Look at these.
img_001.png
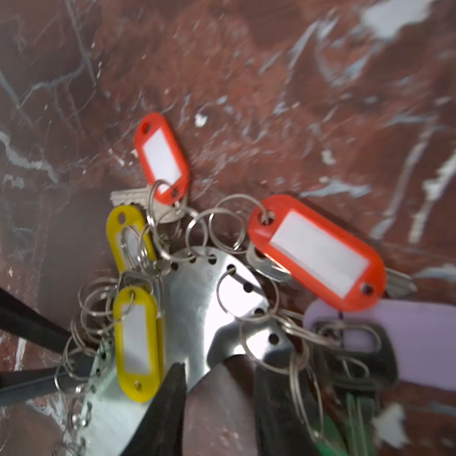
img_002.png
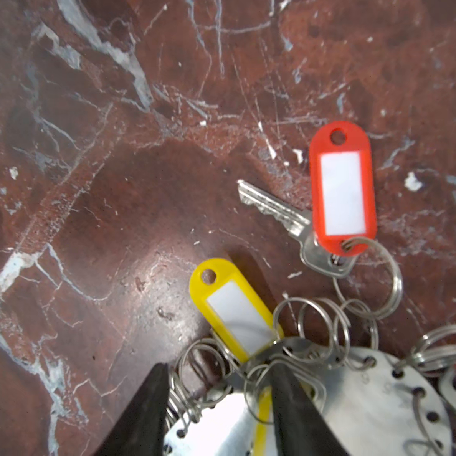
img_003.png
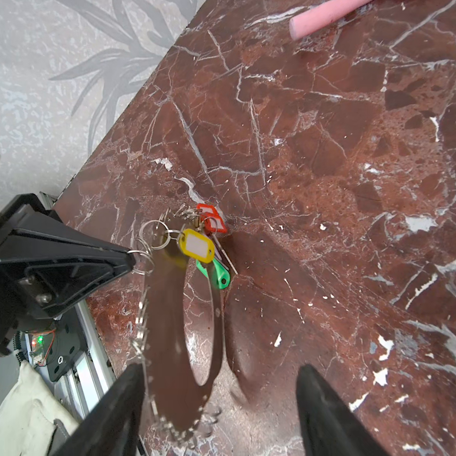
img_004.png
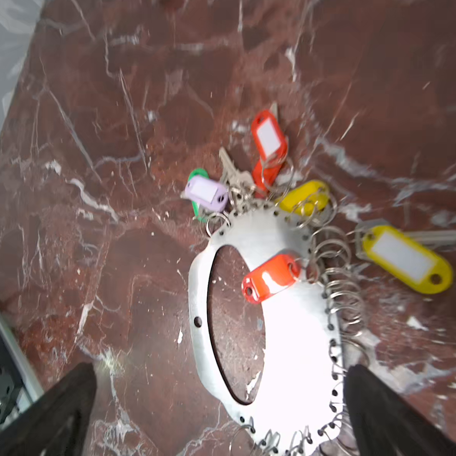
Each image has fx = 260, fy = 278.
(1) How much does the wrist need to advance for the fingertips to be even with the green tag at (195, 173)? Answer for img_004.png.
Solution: 18.1 cm
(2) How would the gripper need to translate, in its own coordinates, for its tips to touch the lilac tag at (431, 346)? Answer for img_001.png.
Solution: right 6.5 cm, then up 2.4 cm, then back 0.9 cm
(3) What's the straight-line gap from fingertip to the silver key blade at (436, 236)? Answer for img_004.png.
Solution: 14.9 cm
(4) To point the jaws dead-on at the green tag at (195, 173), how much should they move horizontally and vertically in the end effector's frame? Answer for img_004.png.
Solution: left 1.7 cm, then up 2.0 cm
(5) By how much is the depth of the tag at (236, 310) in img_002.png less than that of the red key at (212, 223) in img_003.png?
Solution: 17.7 cm
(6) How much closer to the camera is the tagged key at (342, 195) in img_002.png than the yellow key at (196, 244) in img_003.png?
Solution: 13.8 cm
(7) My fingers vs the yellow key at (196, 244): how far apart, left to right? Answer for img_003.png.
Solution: left 1.5 cm
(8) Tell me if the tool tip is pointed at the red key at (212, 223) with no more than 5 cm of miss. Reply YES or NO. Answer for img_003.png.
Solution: YES
